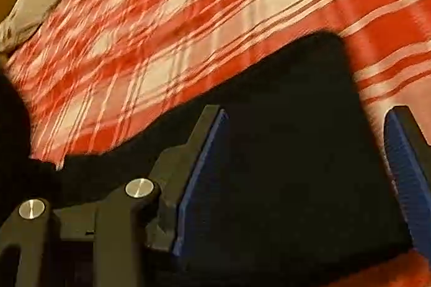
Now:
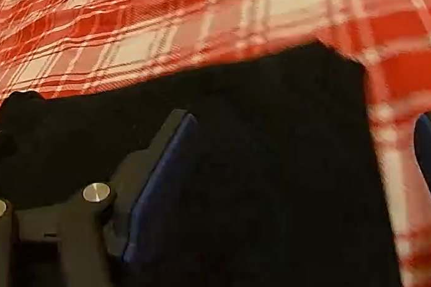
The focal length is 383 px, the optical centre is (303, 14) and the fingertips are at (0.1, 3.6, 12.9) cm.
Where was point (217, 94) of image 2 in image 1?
[237, 91]
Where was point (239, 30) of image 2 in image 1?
[243, 36]
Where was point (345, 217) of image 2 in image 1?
[349, 168]
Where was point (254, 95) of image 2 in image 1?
[262, 84]
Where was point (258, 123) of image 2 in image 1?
[268, 107]
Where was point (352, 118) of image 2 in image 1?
[345, 86]
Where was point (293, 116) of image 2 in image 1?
[295, 94]
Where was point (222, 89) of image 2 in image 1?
[234, 87]
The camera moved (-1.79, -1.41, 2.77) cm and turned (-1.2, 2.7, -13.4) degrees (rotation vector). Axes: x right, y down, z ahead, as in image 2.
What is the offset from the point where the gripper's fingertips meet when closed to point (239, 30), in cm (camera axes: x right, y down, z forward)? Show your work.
In image 1: (243, 36)
Lens distortion: small
Corrected for the turn = (243, 36) rotated by (1.2, -2.7, 13.4) degrees = (222, 11)
Parallax in y = 11 - 30 = -19 px
Pixels from centre = 11 - 14 = -3 px
Depth = (focal length * move down - pixels from centre * move ahead) / parallax = (383 * (-1.41) - (-3) * 2.77) / (-19) = (-540.03 - (-8.31)) / (-19) = -531.72 / (-19) = 28.0 cm
Right of the camera = (x - centre x) * depth / focal length = (239 - 303) * 28.0 / 383 = -4.7 cm
Down from the camera = (y - centre y) * depth / focal length = (30 - 14) * 28.0 / 383 = 1.2 cm
Offset = (right, down, depth) - fingertips = (-4.7, 1.2, 28.0) - (0.1, 3.6, 12.9) = (-4.8, -2.4, 15.1) cm
Between the fingers? no
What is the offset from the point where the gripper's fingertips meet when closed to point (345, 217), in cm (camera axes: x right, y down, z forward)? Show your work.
In image 1: (349, 168)
Lens distortion: too large to triangulate
Estimated depth: about 13.7 cm
Right of the camera: about 1.7 cm
Down from the camera: about 8.1 cm
Offset = (right, down, depth) - fingertips = (1.7, 8.1, 13.7) - (0.1, 3.6, 12.9) = (1.6, 4.5, 0.8) cm
Between the fingers? no
